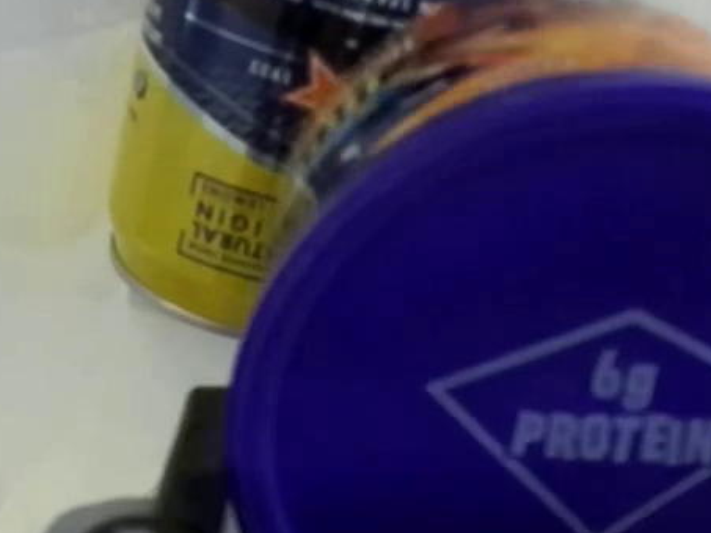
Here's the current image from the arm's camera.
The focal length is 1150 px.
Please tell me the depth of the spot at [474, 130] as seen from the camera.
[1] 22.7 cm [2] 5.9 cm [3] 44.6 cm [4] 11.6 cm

4

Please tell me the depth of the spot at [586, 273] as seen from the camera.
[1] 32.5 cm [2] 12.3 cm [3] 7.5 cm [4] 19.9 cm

2

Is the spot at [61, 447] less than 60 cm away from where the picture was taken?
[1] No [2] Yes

2

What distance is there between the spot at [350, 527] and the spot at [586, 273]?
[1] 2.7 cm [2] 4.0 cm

2

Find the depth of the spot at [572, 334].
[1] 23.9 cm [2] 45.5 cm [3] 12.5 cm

3

